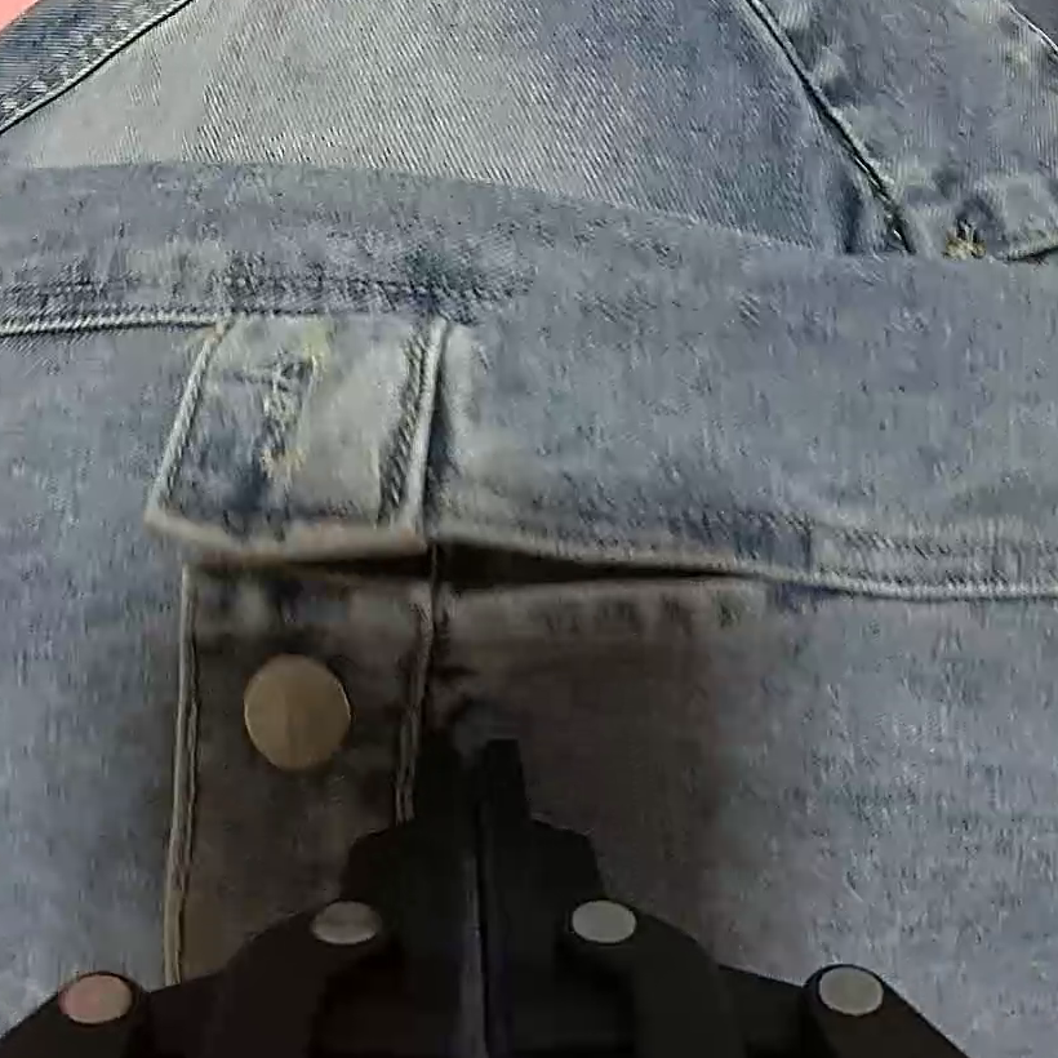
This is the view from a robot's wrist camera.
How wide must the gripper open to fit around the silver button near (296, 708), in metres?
0.014m
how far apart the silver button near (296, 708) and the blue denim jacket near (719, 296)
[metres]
0.081m
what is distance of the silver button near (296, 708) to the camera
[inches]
4.0in
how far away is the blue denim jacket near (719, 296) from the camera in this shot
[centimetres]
10.4cm
